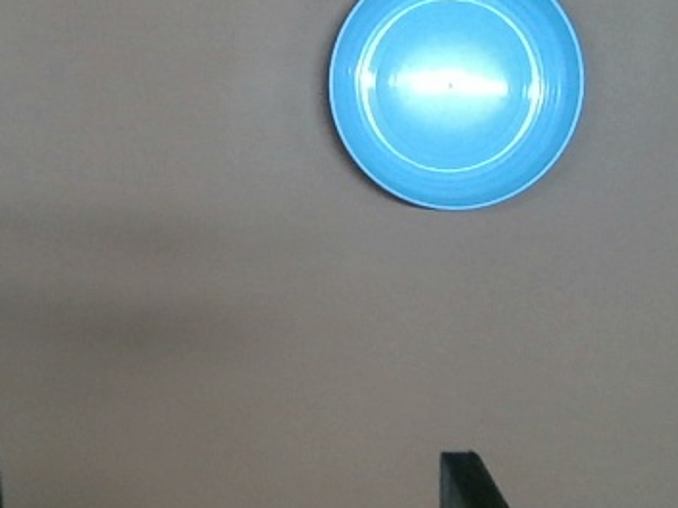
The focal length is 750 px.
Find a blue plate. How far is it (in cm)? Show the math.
Position in the image: (457, 70)
Endpoints: (330, 82), (582, 82)
Span in the image = 582 - 330 = 252 px
True span ≈ 19.6 cm
Depth = focal length * true span / span in the image = 750 * 19.6 / 252 = 58.3 cm
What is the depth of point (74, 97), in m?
0.61
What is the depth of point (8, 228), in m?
0.62
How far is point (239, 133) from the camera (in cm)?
60.6
